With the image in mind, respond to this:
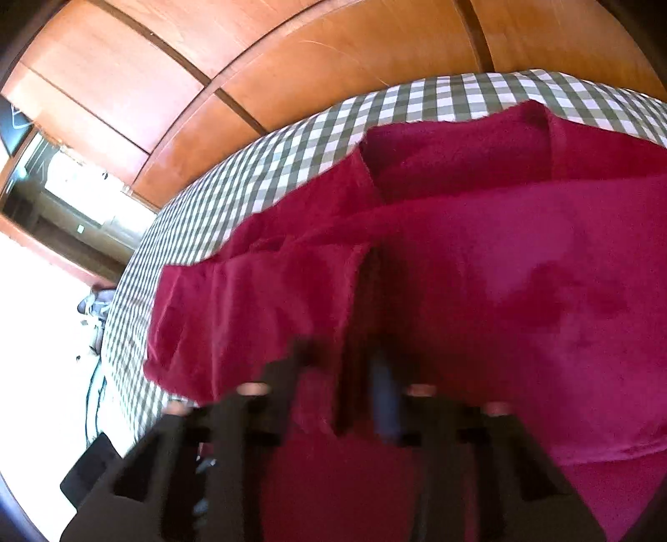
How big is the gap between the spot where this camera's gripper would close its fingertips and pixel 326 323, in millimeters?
15

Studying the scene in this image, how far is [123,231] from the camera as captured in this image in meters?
2.617

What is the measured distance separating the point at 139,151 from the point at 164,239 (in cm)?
35.0

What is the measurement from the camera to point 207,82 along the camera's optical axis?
0.966 ft

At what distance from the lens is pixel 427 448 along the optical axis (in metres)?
0.055

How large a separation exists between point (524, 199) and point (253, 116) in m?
0.433

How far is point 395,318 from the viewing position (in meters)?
0.127

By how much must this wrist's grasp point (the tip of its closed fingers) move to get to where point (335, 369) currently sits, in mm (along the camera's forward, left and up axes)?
(-14, 0, -5)

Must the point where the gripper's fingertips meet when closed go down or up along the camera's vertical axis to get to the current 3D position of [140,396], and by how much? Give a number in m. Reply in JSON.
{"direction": "down", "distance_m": 0.161}

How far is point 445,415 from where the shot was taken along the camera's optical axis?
6.6cm

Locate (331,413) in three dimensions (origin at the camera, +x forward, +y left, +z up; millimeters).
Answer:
(110, 1, -63)

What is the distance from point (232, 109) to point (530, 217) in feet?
1.527

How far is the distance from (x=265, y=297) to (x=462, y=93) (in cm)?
24.6

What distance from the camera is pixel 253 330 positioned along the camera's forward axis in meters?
0.159

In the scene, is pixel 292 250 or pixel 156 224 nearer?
pixel 292 250

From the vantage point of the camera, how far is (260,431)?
6.7cm

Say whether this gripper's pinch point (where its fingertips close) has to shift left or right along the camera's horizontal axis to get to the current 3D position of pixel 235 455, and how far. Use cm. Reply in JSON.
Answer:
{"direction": "left", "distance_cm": 2.6}

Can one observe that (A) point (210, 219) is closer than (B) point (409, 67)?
No

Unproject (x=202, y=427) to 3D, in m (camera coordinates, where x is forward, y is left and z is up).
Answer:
(0.068, 0.044, -0.050)

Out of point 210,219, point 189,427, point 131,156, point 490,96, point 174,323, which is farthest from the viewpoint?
point 131,156

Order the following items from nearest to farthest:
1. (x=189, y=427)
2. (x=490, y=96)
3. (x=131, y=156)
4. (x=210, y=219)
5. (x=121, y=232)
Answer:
(x=189, y=427) → (x=490, y=96) → (x=210, y=219) → (x=131, y=156) → (x=121, y=232)

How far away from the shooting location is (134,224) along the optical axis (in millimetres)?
2429

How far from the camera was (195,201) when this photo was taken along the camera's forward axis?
412mm

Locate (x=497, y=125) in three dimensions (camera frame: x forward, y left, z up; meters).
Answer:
(0.130, -0.119, 0.111)

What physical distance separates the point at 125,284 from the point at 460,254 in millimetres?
789

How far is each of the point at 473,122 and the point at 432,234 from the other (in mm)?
113

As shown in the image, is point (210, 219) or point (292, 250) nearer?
point (292, 250)
